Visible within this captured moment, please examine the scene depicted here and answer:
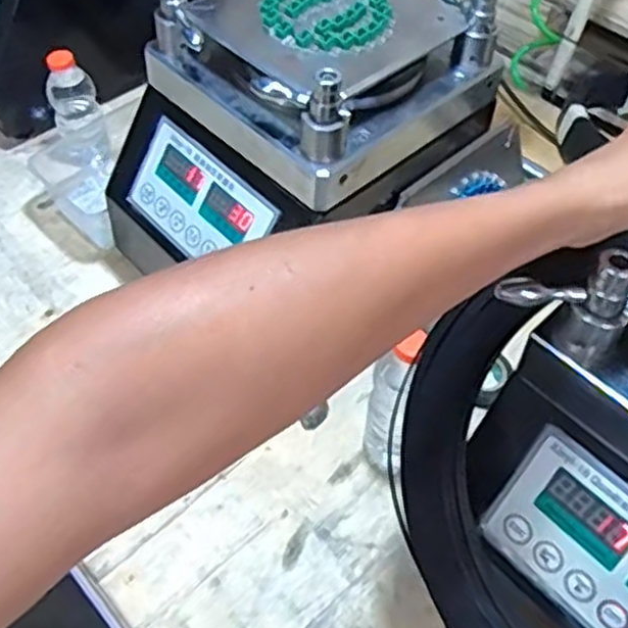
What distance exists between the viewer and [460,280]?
335 millimetres

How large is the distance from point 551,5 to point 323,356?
877mm

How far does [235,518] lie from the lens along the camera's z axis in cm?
63.1

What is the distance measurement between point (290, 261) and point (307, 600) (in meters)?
0.382

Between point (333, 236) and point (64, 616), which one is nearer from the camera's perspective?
point (333, 236)

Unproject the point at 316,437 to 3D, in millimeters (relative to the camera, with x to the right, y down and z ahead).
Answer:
(1, 103, 674)

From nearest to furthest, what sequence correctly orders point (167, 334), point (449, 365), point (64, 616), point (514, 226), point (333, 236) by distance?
point (167, 334) → point (333, 236) → point (514, 226) → point (449, 365) → point (64, 616)

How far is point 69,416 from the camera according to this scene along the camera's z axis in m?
0.244

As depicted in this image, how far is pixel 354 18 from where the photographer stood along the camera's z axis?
1.898ft

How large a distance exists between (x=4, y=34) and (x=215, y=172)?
360 mm

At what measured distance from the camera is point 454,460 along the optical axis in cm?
48.4

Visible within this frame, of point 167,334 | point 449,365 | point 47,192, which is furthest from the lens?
point 47,192

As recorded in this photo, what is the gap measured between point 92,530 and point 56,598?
44.53 inches

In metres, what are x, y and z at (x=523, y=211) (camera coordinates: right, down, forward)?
(0.093, -0.046, 0.340)

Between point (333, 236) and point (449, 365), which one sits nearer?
point (333, 236)

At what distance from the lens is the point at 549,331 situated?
1.498ft

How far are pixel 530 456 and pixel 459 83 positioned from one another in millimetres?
297

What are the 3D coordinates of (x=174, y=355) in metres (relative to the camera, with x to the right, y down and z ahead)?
(-0.048, 0.013, 0.261)

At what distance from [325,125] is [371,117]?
0.061 meters

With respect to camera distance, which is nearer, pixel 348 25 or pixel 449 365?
pixel 449 365

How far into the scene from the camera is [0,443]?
23.3cm

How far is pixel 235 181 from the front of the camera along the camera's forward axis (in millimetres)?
606

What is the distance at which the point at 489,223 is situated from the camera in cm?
33.4
